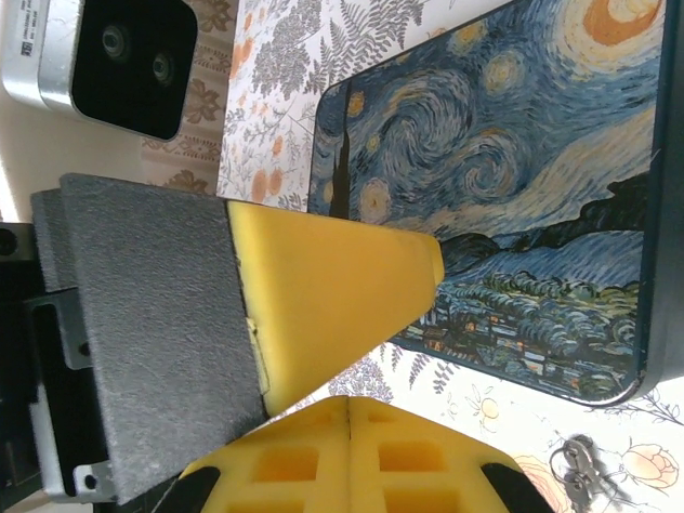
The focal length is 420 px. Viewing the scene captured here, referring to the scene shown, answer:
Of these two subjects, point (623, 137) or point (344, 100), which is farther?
point (344, 100)

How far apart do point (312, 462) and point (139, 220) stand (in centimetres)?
5.0

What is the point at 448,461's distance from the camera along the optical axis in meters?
0.066

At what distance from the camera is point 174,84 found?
0.133m

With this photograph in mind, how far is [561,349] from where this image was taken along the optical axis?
12.2 centimetres

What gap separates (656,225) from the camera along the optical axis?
10.6 centimetres

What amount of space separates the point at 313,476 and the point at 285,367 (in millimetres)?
21

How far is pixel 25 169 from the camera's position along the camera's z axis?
0.362ft

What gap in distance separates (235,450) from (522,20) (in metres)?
0.152

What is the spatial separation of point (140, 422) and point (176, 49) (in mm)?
112

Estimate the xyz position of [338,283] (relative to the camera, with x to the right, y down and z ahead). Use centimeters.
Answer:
(-0.1, 0.4, 7.1)

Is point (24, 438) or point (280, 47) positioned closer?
point (24, 438)

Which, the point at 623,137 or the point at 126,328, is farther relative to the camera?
the point at 623,137

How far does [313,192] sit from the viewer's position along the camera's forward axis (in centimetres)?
24.1

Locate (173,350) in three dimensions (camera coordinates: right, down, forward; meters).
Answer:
(-0.027, 0.015, 0.068)

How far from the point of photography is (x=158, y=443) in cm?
6.9

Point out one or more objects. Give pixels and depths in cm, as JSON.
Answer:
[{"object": "painted box", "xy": [514, 191], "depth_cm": 13.8}, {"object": "counter", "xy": [470, 411], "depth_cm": 23.3}, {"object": "key", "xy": [580, 470], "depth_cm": 18.4}]

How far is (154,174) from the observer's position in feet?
2.083
